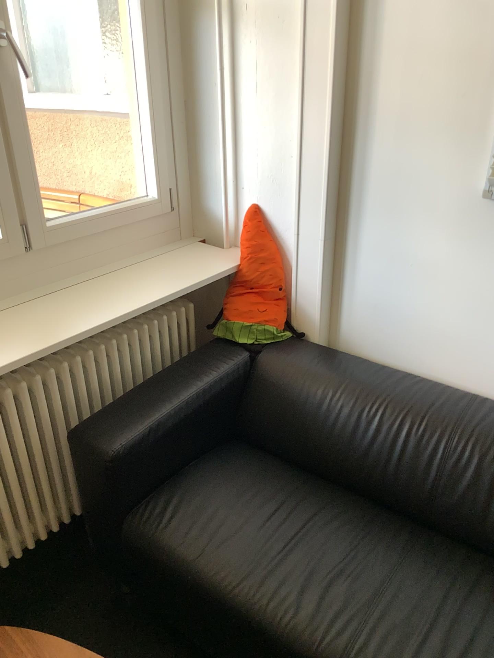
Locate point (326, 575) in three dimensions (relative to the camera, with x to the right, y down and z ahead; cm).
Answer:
(20, 63, 135)

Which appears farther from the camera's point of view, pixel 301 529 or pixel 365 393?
pixel 365 393

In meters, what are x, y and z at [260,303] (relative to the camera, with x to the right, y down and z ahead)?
(0.05, -0.07, 1.98)

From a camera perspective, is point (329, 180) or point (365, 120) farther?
point (329, 180)

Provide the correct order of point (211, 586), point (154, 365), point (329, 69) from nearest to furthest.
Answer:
point (211, 586), point (329, 69), point (154, 365)

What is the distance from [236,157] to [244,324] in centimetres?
61

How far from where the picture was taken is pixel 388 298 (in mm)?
1816

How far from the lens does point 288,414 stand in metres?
1.80

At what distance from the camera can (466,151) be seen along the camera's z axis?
1.48 meters

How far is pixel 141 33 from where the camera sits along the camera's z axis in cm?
197

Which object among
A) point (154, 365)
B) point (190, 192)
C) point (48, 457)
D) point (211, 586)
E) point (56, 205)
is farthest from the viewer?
point (56, 205)

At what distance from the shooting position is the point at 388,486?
1617mm

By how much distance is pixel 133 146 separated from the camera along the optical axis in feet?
7.35

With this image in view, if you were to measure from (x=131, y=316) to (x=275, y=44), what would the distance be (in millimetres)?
975

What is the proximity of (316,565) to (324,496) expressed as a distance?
1.02ft

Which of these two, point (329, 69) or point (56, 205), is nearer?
point (329, 69)

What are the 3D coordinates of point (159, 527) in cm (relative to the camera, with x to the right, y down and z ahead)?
(-24, 58, 154)

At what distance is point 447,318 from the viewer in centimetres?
170

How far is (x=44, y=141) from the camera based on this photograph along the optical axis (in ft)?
8.20

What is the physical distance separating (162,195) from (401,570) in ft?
5.10

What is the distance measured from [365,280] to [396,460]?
60 centimetres

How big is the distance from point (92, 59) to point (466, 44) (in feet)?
5.13

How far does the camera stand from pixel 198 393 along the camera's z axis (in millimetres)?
1803
